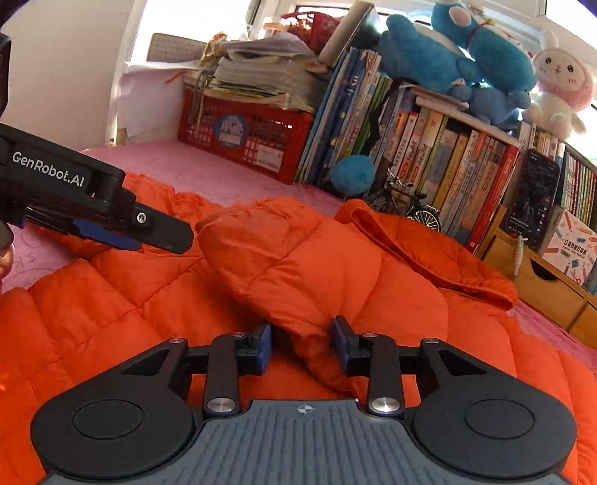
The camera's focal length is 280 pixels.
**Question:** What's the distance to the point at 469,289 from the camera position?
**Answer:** 27.3 centimeters

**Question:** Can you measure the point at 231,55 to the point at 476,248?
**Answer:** 62.1 centimeters

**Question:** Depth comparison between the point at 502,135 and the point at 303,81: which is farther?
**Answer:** The point at 303,81

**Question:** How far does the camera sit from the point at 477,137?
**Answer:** 37.9 centimeters

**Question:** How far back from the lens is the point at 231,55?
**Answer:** 47.5 centimeters

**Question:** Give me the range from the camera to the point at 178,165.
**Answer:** 45.4 centimeters

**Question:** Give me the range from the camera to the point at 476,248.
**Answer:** 41.0 centimeters

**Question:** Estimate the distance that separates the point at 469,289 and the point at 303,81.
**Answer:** 43.7 centimeters

